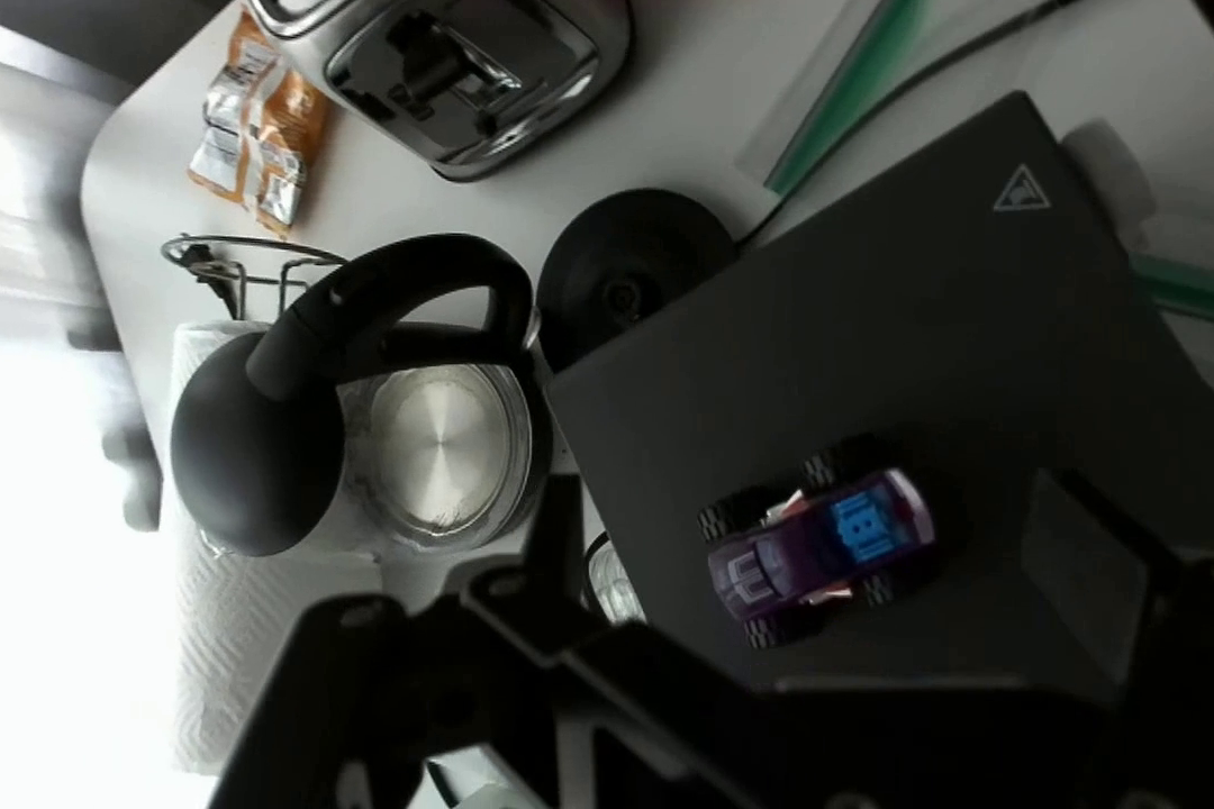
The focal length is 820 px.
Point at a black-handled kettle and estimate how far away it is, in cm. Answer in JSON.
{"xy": [440, 439], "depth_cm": 55.6}
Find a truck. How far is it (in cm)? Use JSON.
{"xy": [816, 545], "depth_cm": 23.8}
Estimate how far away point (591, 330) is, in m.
0.521
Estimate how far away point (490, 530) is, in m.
0.529
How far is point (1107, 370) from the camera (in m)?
0.254
